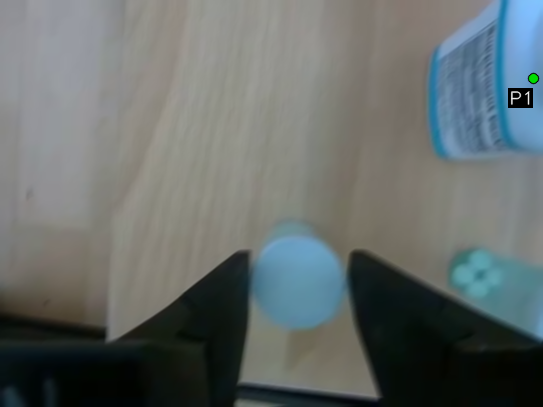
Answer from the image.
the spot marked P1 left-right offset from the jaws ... Right 2.3 inches
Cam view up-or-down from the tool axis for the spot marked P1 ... Up
